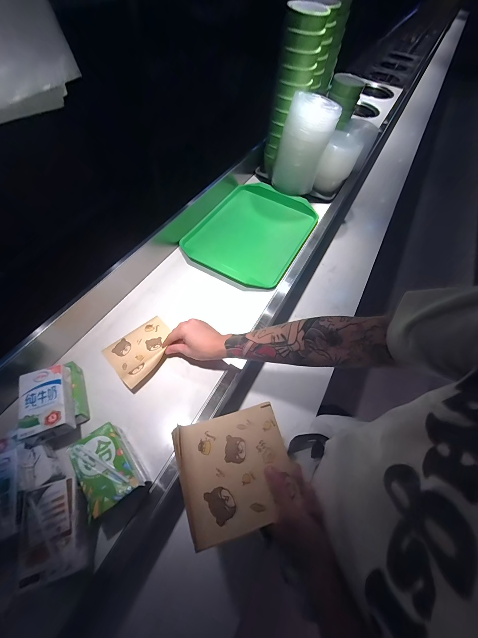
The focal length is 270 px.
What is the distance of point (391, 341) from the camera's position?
0.30 meters

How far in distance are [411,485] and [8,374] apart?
0.65m

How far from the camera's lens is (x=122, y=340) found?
0.58 metres

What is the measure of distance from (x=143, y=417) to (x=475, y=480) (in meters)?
0.47

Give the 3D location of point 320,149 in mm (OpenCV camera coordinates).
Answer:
(244, -506, 794)

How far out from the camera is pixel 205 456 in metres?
0.36

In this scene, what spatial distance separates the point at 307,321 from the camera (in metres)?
0.41

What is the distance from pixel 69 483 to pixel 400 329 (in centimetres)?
47.0

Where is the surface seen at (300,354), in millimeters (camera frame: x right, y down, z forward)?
(93, 54, 405)

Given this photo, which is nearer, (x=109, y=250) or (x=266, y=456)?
(x=266, y=456)

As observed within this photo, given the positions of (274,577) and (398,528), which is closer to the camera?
(398,528)

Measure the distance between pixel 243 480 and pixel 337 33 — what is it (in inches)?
47.19

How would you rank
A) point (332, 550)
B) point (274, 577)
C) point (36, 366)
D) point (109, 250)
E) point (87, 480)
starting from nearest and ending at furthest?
point (332, 550)
point (87, 480)
point (274, 577)
point (36, 366)
point (109, 250)

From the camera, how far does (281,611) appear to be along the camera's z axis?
1.274 feet

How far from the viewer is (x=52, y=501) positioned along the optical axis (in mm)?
356

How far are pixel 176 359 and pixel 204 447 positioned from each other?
236 mm

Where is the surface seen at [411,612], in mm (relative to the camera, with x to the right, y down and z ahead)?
(138, 235, 213)

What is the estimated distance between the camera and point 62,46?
0.27m

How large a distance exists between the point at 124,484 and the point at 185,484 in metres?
0.11

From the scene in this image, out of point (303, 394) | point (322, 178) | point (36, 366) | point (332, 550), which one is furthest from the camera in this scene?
point (322, 178)

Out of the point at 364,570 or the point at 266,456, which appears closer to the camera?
the point at 364,570

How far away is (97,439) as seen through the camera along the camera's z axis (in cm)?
40.0

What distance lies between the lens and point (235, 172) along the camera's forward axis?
39.72 inches
